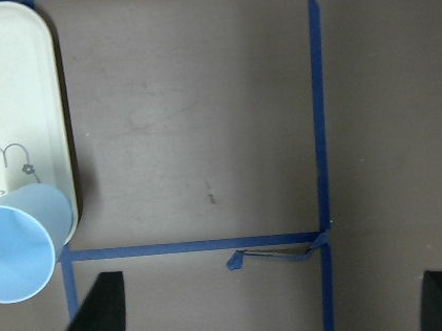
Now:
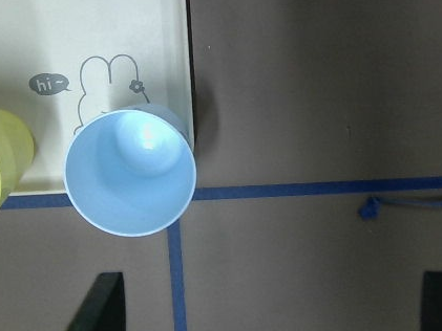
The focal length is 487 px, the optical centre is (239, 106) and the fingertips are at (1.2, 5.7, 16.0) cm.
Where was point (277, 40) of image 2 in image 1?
[145, 126]
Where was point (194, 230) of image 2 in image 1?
[87, 286]
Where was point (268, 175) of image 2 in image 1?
[147, 237]
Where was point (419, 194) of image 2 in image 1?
[278, 248]
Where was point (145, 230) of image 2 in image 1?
[21, 297]
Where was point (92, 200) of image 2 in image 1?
out of view
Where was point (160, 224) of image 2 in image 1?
[33, 291]
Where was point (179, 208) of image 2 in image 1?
[45, 277]
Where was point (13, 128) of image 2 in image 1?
out of view
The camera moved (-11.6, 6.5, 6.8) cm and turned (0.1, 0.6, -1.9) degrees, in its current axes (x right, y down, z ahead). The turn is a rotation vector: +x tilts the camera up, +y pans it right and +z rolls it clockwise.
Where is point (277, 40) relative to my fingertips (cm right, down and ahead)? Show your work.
In image 1: (145, 126)
Lens distortion: small
Without the rotation = (145, 126) rotated by (-0.1, -0.6, 1.9) degrees = (139, 124)
Disparity in x = 139 - 277 = -138 px
Pixels from centre = 139 - 239 = -100 px
Depth = (focal length * move right - pixels from centre * move ahead) / disparity = (487 * (-11.6) - (-100) * 6.8) / (-138) = (-5649.2 - (-680)) / (-138) = -4969.2 / (-138) = 36.0 cm
Right of the camera = (x - centre x) * depth / focal length = (277 - 239) * 36.0 / 487 = 2.8 cm
Down from the camera = (y - centre y) * depth / focal length = (40 - 106) * 36.0 / 487 = -4.9 cm
From the fingertips = (right, down, depth) - fingertips = (2.8, -4.9, 36.0) - (1.2, 5.7, 16.0) = (1.6, -10.6, 20.0) cm
Between the fingers? no
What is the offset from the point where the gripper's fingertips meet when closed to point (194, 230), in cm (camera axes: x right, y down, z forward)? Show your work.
In image 1: (87, 286)
Lens distortion: small
Without the rotation = (87, 286) rotated by (-0.1, -0.6, 1.9) degrees = (75, 282)
Disparity in x = 75 - 194 = -119 px
Pixels from centre = 75 - 239 = -164 px
Depth = (focal length * move right - pixels from centre * move ahead) / disparity = (487 * (-11.6) - (-164) * 6.8) / (-119) = (-5649.2 - (-1115.2)) / (-119) = -4534 / (-119) = 38.1 cm
Right of the camera = (x - centre x) * depth / focal length = (194 - 239) * 38.1 / 487 = -3.5 cm
Down from the camera = (y - centre y) * depth / focal length = (230 - 106) * 38.1 / 487 = 9.7 cm
From the fingertips = (right, down, depth) - fingertips = (-3.5, 9.7, 38.1) - (1.2, 5.7, 16.0) = (-4.7, 4.0, 22.1) cm
Between the fingers? no
